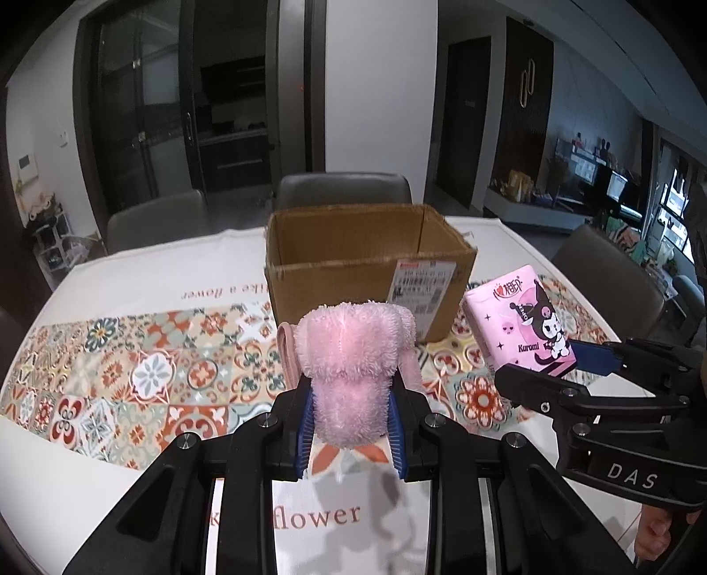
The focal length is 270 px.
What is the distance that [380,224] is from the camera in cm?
39.4

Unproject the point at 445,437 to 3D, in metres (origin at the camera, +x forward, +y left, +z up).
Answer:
(0.070, -0.028, -0.040)

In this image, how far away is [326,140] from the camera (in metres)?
1.22

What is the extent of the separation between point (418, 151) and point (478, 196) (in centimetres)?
156.0

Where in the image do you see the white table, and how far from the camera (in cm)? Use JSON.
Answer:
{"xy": [133, 270], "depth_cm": 51.8}

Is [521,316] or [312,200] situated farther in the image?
[312,200]

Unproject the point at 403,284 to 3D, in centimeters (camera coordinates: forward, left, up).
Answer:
(28.9, -5.7, 1.8)

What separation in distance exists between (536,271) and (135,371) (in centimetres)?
82.4

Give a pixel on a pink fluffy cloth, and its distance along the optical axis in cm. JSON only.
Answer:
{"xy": [354, 341], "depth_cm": 10.7}

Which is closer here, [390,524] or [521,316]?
[521,316]

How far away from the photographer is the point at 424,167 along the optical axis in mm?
1389

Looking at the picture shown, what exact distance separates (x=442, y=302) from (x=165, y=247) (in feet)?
2.25

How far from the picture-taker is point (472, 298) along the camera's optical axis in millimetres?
142

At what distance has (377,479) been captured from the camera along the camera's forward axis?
23.5cm

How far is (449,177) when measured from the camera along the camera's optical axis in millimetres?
3055

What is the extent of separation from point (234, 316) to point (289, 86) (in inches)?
54.83

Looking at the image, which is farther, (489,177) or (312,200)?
(489,177)

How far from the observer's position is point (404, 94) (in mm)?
1093

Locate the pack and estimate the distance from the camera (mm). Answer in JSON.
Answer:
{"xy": [517, 319], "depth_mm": 130}

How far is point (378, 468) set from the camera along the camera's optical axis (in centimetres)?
24.5

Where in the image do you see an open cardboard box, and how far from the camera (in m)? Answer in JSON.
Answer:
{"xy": [336, 283], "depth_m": 0.272}
